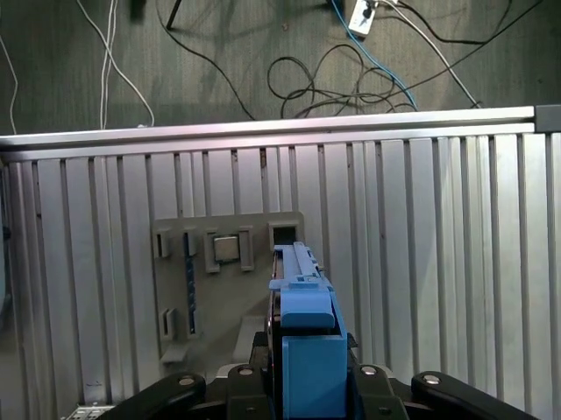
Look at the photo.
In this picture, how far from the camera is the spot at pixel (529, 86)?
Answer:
132 cm
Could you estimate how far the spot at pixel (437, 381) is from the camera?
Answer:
11 cm
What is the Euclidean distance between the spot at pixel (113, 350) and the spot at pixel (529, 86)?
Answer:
161 cm
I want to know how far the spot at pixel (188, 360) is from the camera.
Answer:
48 cm
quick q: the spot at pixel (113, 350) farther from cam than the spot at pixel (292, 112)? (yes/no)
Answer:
no
